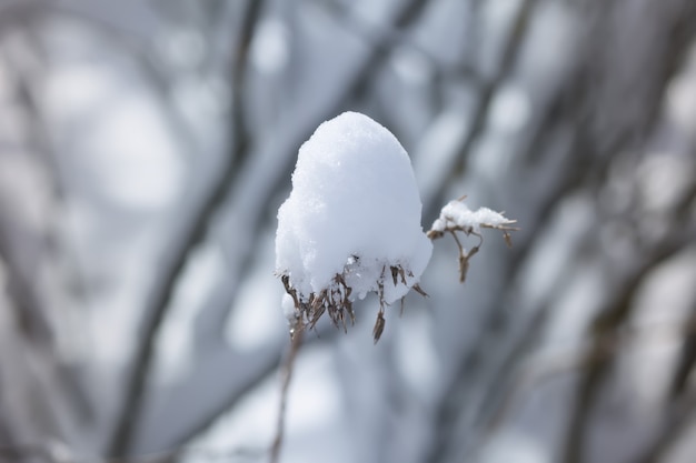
[request] What distance separates the small snow clump on twig seen at [349, 223] from the camera?
[A] 279 millimetres [B] 168 millimetres [C] 770 millimetres [D] 463 millimetres
[reply] [A]
[request] Guess how far pixel [409, 261] is from the lens.
[A] 175 millimetres [B] 280 millimetres
[reply] [B]
[request] From this vantage point, how far off is pixel [338, 279]?
[A] 277 millimetres [B] 71 millimetres [C] 112 millimetres [D] 176 millimetres
[reply] [A]
